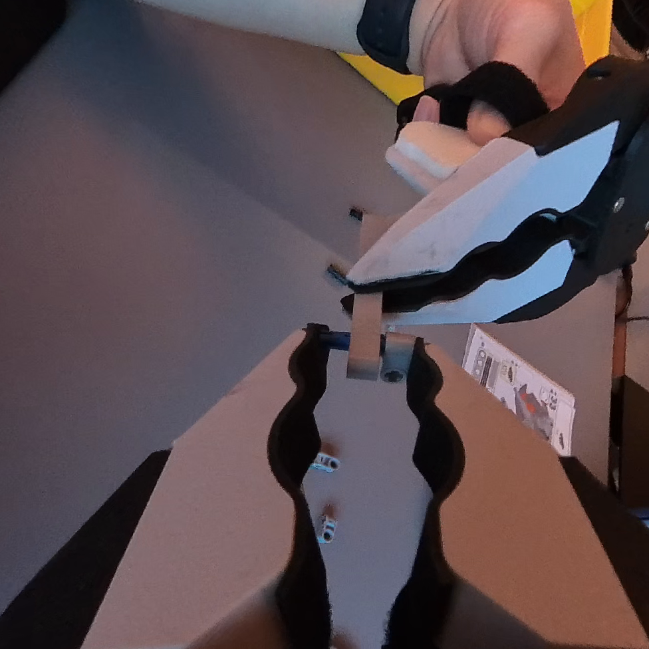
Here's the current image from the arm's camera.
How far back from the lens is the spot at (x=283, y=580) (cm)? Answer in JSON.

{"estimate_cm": 6.9}

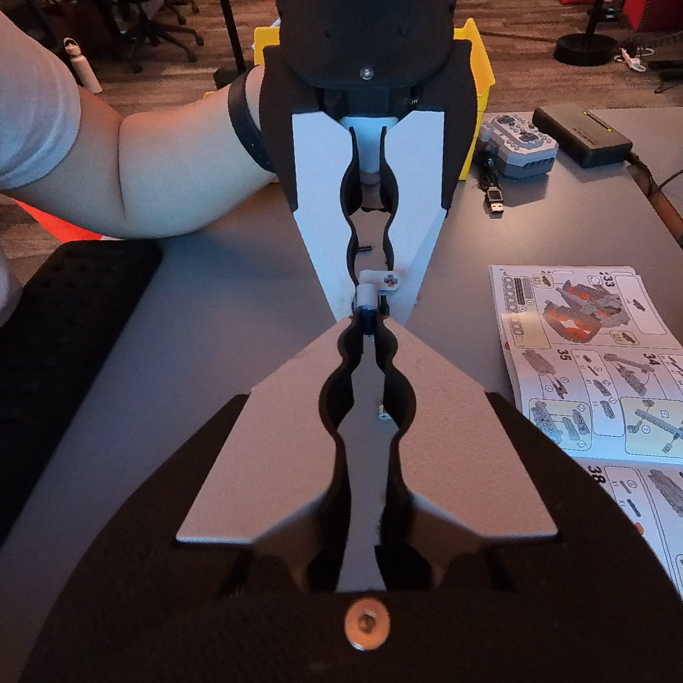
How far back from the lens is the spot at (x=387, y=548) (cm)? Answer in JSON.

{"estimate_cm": 21.6}

